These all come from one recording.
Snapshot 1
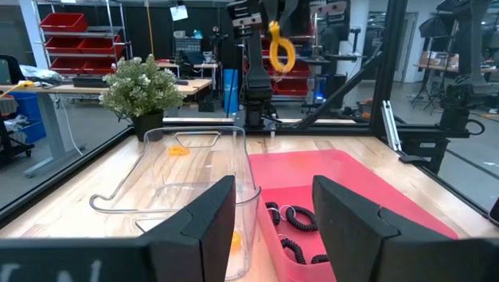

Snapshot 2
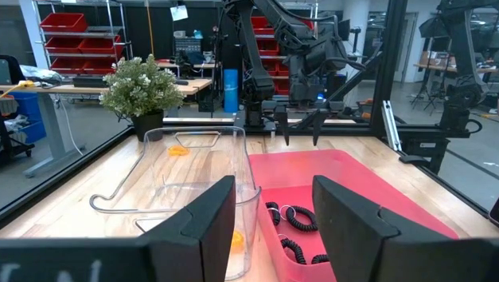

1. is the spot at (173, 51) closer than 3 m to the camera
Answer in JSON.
{"result": false}
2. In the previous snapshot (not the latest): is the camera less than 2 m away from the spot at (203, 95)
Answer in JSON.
{"result": false}
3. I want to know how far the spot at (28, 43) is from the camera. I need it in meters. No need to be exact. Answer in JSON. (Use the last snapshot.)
{"result_m": 3.8}
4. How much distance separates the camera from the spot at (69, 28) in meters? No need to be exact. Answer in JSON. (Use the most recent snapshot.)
{"result_m": 3.4}
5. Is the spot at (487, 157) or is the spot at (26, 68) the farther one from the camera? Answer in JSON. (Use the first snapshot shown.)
{"result": "spot at (487, 157)"}
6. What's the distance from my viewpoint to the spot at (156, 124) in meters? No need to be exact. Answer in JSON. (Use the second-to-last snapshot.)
{"result_m": 0.7}
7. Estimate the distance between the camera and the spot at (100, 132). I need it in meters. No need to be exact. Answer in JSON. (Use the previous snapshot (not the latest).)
{"result_m": 3.1}
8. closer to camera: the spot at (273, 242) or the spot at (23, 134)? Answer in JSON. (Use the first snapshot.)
{"result": "spot at (273, 242)"}
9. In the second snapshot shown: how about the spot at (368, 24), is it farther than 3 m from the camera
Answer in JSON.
{"result": true}
